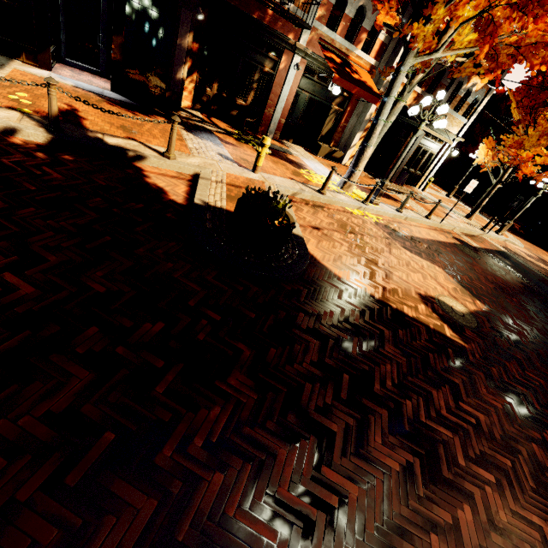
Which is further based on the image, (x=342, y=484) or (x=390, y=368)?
(x=390, y=368)

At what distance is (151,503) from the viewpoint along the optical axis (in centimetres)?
183

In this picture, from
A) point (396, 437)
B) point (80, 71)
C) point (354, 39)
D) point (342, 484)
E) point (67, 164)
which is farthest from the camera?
point (354, 39)

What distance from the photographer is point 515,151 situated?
1265 centimetres

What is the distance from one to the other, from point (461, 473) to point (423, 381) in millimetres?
1105

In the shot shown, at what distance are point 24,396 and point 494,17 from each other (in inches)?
390

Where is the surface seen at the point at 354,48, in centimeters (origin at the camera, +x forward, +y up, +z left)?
(1120, 922, -331)

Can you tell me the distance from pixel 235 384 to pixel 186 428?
606mm

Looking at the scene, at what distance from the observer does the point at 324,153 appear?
43.1 feet

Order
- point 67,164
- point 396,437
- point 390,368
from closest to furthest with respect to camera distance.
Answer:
point 396,437, point 390,368, point 67,164

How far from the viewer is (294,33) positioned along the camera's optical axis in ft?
33.2

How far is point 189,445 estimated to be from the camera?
2.17 metres

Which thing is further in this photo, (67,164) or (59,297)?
(67,164)

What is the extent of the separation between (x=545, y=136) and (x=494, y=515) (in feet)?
54.1

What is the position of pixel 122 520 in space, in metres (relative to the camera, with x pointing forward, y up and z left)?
(1.72, -1.55, 0.96)

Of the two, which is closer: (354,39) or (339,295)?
(339,295)

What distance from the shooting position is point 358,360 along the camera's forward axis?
3.65m

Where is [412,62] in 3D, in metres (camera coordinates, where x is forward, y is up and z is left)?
(7.52, 5.81, -3.79)

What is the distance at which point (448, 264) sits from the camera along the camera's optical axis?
8.40 meters

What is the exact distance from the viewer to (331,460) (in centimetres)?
251

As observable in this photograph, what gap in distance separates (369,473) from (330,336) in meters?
1.61

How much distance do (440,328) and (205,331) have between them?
4.45 meters

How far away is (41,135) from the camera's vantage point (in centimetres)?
475
